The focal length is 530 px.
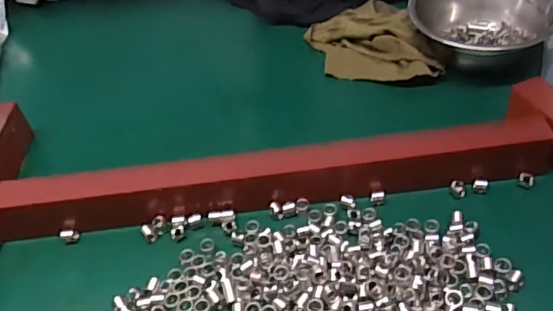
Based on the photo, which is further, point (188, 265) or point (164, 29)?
point (164, 29)

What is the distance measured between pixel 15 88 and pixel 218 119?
0.689 feet

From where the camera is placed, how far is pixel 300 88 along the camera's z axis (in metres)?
0.57

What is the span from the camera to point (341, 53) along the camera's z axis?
502 millimetres

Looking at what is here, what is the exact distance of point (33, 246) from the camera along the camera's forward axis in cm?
39.5

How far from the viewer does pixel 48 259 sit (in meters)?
0.39

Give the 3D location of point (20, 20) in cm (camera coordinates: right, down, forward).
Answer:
(-29.8, -15.7, 64.0)

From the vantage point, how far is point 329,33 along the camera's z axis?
522mm

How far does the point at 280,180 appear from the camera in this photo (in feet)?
1.30

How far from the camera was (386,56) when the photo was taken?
0.48 m

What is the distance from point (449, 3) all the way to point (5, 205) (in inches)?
15.81

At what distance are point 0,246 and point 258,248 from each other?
0.19m

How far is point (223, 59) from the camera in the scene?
60.3 cm

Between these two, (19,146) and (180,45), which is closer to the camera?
(19,146)

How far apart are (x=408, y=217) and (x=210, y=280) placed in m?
0.14

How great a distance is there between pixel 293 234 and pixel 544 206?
0.17 m

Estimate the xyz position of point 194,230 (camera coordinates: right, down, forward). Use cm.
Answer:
(-5.8, 5.4, 38.4)

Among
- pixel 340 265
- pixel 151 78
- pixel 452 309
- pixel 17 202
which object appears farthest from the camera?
pixel 151 78

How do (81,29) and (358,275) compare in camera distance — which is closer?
(358,275)

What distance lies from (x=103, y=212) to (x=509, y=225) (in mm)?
289

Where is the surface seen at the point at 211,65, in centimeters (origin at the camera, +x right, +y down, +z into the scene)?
(-7.3, -10.1, 60.2)

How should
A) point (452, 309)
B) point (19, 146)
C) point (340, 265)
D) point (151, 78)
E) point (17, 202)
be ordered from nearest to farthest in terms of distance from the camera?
point (452, 309)
point (340, 265)
point (17, 202)
point (19, 146)
point (151, 78)

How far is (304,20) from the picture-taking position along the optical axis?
556 mm
